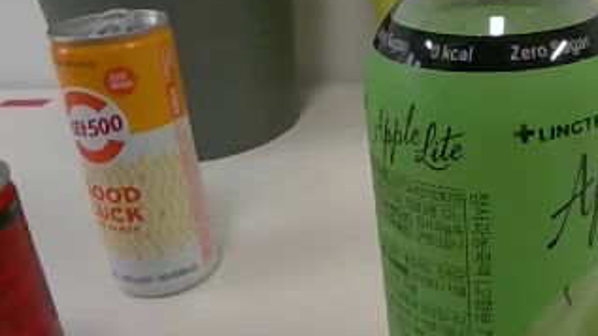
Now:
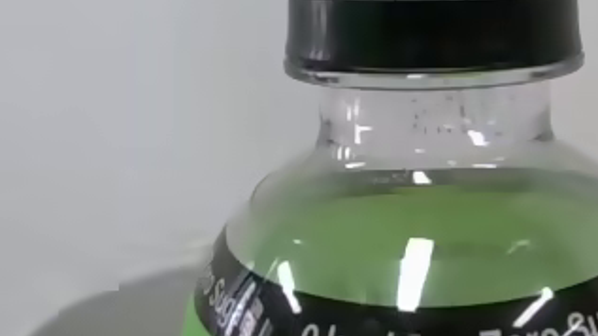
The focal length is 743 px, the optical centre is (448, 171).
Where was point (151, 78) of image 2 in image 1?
out of view
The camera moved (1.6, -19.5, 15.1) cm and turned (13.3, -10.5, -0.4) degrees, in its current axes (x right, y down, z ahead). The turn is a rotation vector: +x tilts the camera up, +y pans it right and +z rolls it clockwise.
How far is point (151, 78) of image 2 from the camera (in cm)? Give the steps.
Match in image 1: out of view, so can't triangulate
Depth by eye ≈ 48.5 cm
